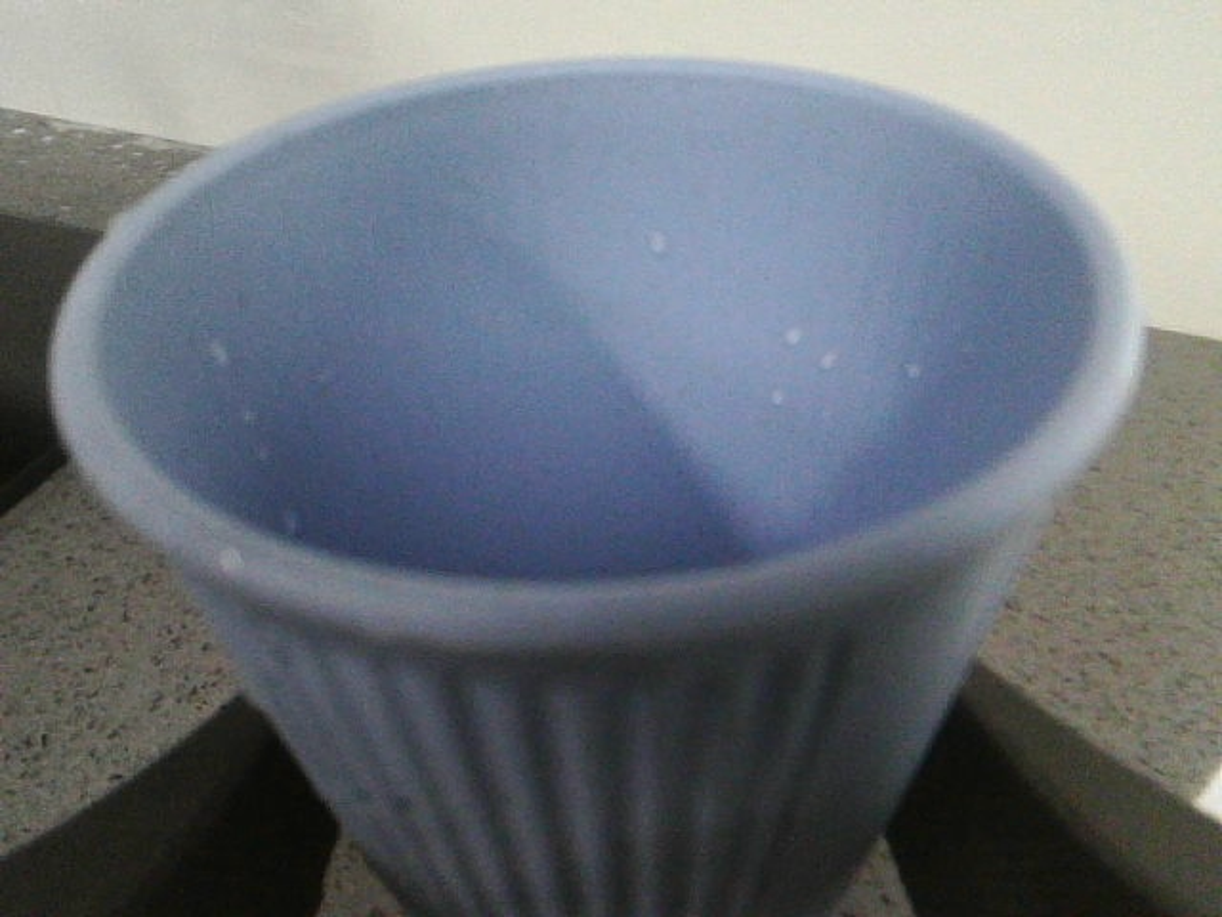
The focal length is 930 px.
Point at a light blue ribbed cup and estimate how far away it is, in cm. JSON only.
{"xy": [596, 430], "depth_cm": 12.7}
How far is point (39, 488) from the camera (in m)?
0.286
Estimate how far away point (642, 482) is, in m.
0.132
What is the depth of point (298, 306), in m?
0.096
